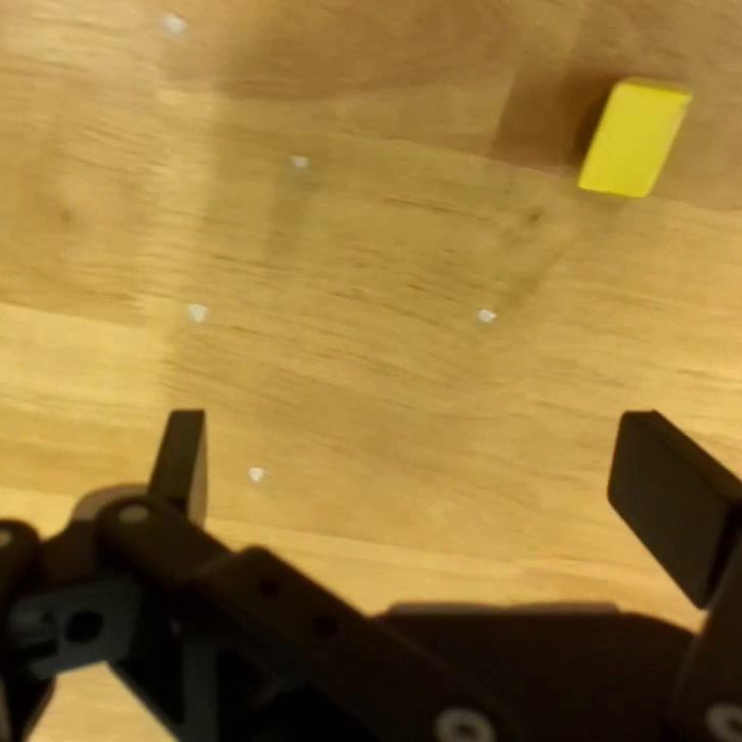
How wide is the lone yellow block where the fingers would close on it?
approx. 23 mm

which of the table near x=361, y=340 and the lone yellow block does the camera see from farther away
the table

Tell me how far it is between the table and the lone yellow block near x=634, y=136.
approx. 100 mm

